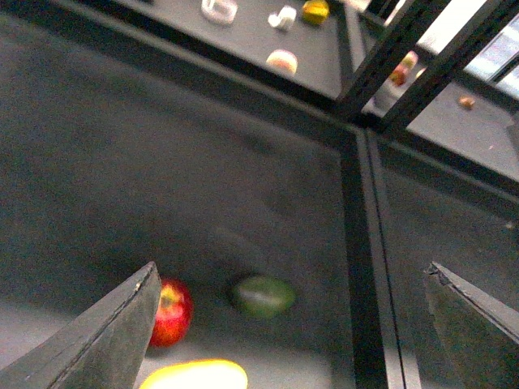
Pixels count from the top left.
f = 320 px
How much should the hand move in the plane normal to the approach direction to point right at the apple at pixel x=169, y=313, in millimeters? left 107, then down 217
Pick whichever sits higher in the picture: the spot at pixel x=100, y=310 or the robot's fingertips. the robot's fingertips
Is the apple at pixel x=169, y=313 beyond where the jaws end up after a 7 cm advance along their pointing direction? yes
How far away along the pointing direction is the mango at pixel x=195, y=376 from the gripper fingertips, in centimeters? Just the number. 11
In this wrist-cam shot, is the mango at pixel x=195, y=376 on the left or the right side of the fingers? left
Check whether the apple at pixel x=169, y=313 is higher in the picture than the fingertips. no
